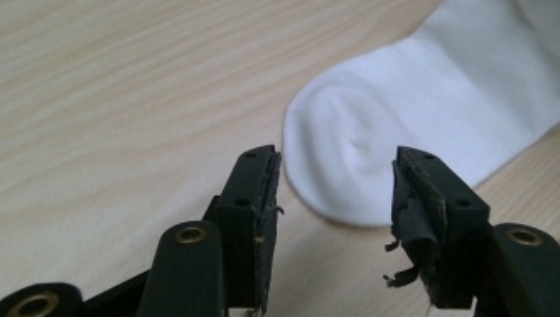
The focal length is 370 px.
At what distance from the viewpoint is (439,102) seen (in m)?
0.169

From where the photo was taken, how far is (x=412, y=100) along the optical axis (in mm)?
168

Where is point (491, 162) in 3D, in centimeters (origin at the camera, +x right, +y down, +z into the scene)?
(9.3, 0.2, 15.3)

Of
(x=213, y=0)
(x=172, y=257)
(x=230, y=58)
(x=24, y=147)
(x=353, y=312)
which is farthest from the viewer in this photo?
(x=213, y=0)

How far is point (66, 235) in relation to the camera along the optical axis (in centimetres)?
12.9

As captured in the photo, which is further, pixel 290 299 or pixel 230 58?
pixel 230 58

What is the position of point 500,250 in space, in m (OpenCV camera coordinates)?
(0.039, 0.016, 0.062)

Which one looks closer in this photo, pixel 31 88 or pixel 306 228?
pixel 306 228

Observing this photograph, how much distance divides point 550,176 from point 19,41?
0.807 feet

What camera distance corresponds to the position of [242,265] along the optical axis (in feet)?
0.230

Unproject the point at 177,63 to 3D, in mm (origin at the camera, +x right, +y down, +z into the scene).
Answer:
(-47, -44, 173)

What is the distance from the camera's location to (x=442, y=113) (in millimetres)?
166

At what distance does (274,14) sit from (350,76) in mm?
59

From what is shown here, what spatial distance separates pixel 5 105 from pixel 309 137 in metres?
0.124

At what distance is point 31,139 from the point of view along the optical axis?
14.8 centimetres

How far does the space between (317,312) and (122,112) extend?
11.1cm

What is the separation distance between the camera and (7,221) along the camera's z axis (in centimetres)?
13.1

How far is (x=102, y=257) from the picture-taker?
4.96 inches

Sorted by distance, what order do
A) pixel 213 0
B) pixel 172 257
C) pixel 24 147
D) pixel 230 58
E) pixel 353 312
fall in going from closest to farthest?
pixel 172 257, pixel 353 312, pixel 24 147, pixel 230 58, pixel 213 0

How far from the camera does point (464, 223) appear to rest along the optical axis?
0.069 m

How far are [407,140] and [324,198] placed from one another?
0.151 feet

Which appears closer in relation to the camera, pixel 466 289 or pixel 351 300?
pixel 466 289

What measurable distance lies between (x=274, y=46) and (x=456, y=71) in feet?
0.303
